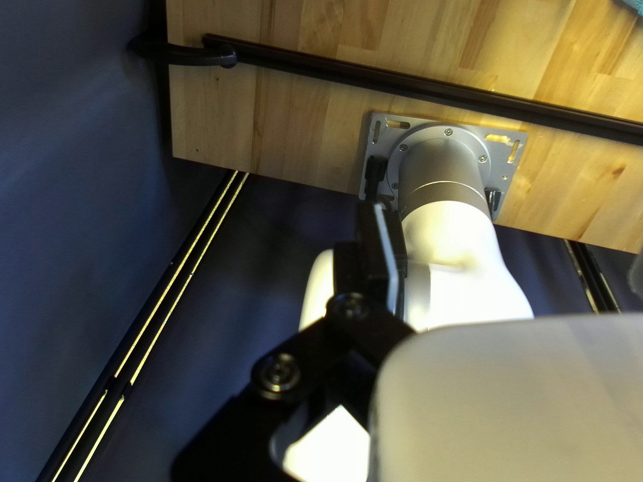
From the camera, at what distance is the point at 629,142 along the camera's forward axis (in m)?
0.529

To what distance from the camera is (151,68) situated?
56.9cm

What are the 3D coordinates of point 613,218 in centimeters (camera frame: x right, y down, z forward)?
(36.5, -2.8, 59.8)

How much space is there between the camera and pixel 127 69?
0.521m

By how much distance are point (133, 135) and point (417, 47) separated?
34.1 centimetres

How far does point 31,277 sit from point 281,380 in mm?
436

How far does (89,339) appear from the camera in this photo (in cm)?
58.1

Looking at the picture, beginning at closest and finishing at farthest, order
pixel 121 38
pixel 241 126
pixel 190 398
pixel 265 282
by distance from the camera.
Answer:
pixel 121 38 → pixel 241 126 → pixel 190 398 → pixel 265 282

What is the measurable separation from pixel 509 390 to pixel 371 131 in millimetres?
524

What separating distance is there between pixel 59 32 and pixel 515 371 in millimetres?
459

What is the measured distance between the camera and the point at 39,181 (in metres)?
0.420

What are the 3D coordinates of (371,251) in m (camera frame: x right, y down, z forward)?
(0.012, 0.002, 0.117)

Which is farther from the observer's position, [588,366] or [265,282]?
[265,282]

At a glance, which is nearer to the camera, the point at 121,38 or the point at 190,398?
the point at 121,38

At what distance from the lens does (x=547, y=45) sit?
492 mm

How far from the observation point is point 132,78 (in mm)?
534

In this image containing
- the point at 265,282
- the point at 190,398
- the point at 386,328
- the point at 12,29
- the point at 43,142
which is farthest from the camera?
the point at 265,282

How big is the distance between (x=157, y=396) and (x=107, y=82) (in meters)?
0.417

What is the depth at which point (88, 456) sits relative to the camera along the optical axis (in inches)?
23.05

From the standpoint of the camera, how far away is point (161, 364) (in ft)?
2.276

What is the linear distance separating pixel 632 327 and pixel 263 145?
0.560m

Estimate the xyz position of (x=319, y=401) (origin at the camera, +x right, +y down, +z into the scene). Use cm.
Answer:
(0.0, 3.4, 10.2)
